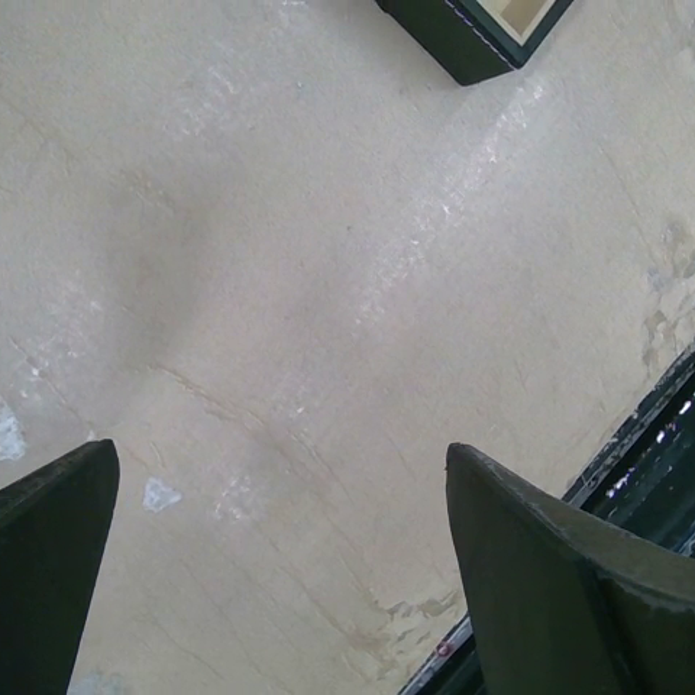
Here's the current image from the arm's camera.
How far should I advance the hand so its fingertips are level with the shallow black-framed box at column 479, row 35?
I'd say 153 millimeters.
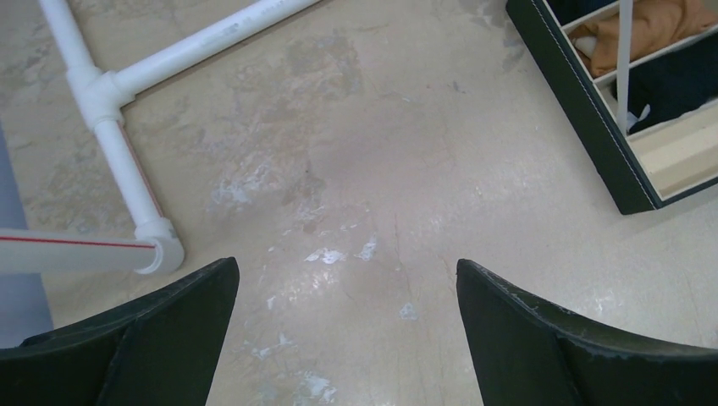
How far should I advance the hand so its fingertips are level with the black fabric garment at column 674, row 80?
I'd say 212 millimeters.
